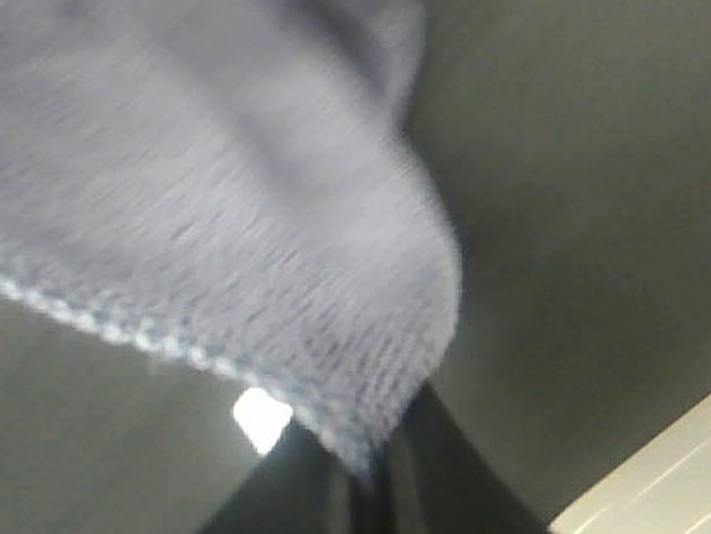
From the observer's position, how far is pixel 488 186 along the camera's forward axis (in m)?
0.40

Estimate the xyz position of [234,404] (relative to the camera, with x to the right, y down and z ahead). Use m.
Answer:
(-0.054, 0.061, 0.391)

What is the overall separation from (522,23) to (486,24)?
17 mm

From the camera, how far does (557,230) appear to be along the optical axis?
1.293 feet

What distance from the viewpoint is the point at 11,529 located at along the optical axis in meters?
0.39

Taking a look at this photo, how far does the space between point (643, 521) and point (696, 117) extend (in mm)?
183

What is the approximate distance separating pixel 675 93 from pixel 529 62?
2.73 inches

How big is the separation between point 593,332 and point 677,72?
0.13 m

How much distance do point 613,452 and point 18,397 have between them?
26.5 centimetres

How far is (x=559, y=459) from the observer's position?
387 millimetres

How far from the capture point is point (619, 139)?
1.301 ft

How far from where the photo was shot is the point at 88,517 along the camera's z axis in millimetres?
388

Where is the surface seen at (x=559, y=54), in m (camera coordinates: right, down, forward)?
(0.096, -0.101, 0.399)

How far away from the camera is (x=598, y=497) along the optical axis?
386mm

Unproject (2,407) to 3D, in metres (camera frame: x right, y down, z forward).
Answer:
(-0.156, 0.062, 0.392)

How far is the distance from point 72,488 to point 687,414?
0.27 metres

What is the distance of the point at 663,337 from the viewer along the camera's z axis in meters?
0.39

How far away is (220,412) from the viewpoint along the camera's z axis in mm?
390
